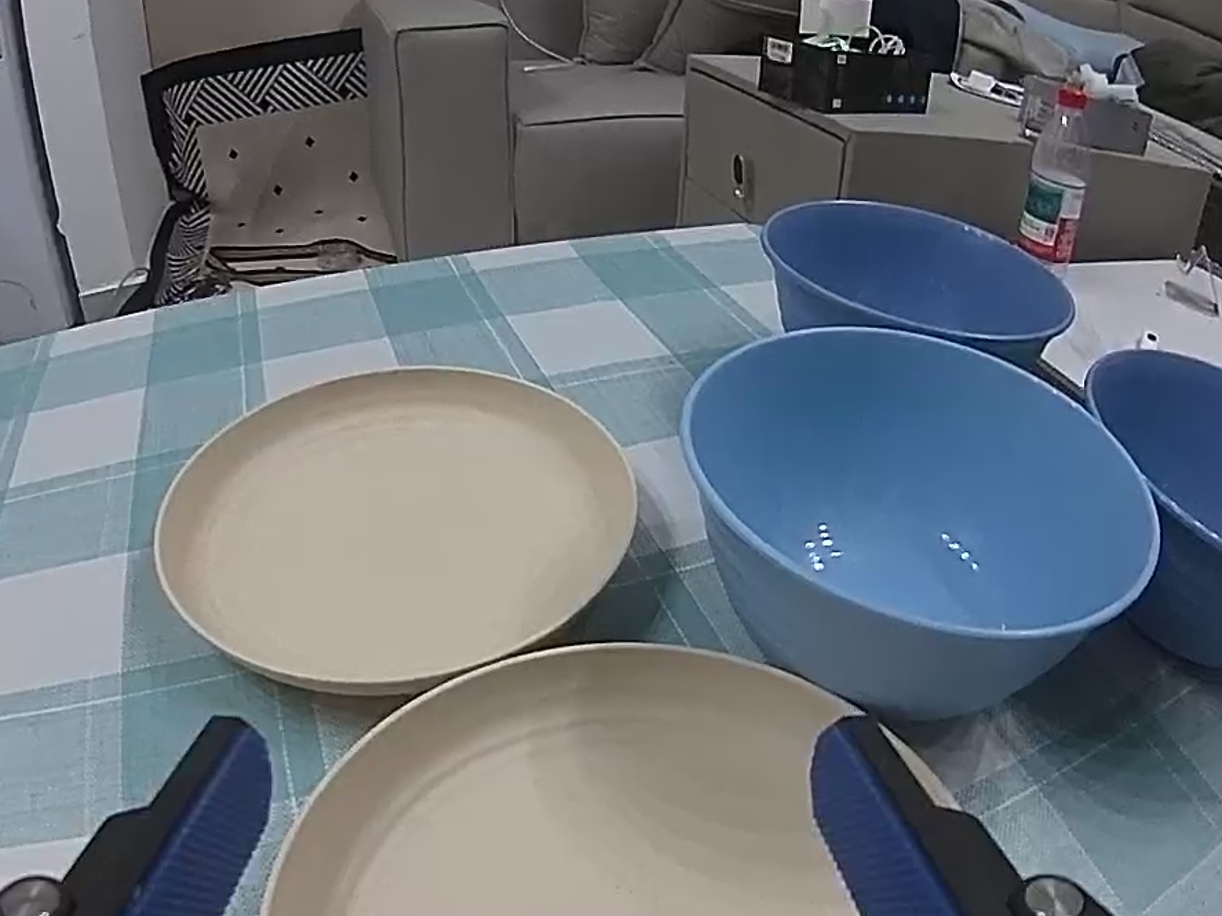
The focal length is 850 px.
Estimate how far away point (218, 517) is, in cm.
35.3
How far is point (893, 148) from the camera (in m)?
0.784
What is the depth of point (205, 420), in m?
0.433
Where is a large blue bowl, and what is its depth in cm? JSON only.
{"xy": [926, 525], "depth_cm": 32.2}
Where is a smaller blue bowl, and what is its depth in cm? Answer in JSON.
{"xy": [872, 265], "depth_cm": 45.5}
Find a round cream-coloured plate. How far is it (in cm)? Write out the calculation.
Position in the image: (390, 532)
Opposite edges: (179, 610), (613, 441)
Apparent size = sqrt((613 - 179)**2 + (610 - 441)**2) = 466 px
Actual size ~ 19.5 cm
Distance from the camera = focal length * actual size / apparent size = 850 * 19.5 / 466 = 35.6 cm
